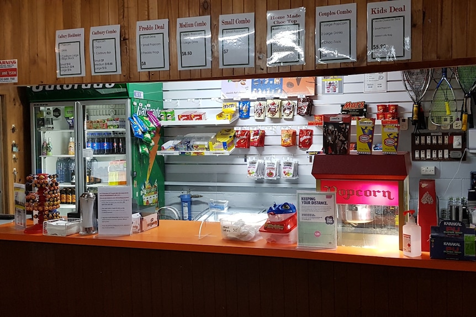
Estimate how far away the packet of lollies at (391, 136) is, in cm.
278.1
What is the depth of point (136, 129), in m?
5.355
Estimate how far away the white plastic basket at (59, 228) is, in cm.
317.8
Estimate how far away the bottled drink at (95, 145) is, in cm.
571.5
